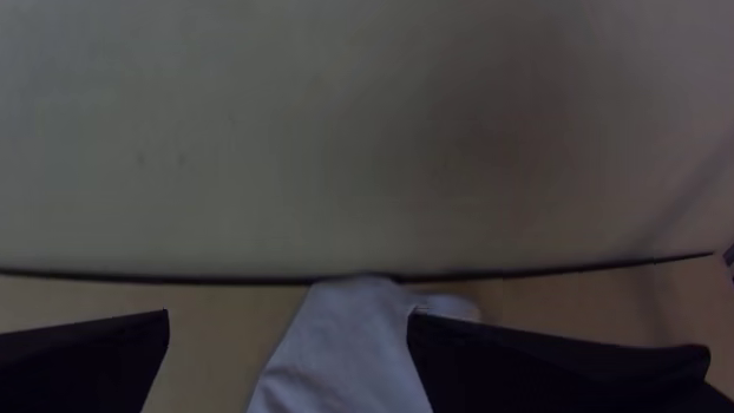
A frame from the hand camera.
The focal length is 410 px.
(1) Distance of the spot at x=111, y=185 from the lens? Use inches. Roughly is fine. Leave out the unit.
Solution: 10
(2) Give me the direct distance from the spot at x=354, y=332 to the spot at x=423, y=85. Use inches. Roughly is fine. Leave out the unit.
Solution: 9
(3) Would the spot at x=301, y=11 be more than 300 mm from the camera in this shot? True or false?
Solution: false
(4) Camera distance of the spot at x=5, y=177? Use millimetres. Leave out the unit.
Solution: 224
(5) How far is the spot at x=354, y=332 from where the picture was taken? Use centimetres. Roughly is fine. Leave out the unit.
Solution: 37
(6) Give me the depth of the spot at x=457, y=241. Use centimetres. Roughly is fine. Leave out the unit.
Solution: 39
